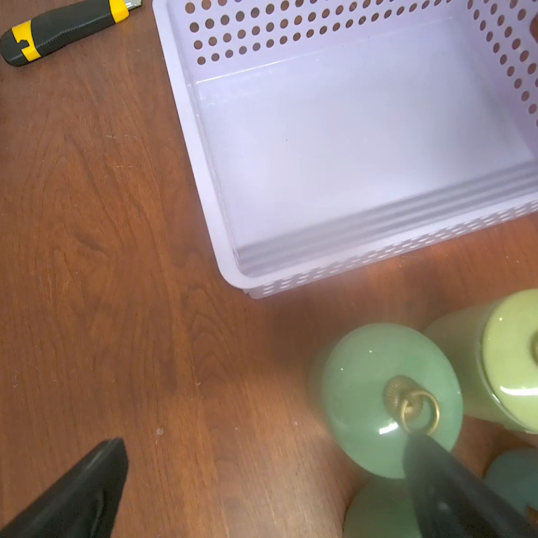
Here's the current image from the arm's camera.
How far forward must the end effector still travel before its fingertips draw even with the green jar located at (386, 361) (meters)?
Still 0.068m.

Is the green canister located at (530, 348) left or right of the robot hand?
The answer is right.

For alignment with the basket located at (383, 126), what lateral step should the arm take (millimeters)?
For the basket located at (383, 126): 120mm to the right.

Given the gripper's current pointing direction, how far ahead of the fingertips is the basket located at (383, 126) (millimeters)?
The basket located at (383, 126) is 282mm ahead.

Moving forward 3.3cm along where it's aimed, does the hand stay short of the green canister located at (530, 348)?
Yep

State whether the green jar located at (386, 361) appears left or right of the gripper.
Should be right.

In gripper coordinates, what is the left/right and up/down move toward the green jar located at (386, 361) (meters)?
The sideways and vertical offset from the gripper's axis to the green jar located at (386, 361) is 0.066m to the right and 0.028m down.

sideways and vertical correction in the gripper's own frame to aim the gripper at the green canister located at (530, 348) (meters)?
The sideways and vertical offset from the gripper's axis to the green canister located at (530, 348) is 0.148m to the right and 0.022m down.

